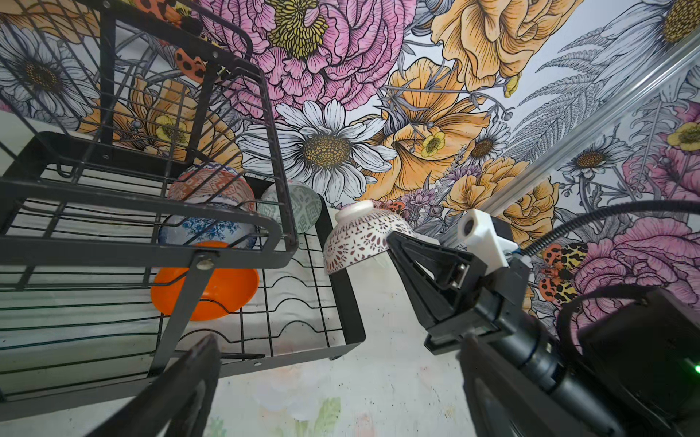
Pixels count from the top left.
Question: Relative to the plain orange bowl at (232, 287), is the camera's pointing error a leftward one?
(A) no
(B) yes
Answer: (A) no

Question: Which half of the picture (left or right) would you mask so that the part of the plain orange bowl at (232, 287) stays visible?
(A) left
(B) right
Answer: (B) right

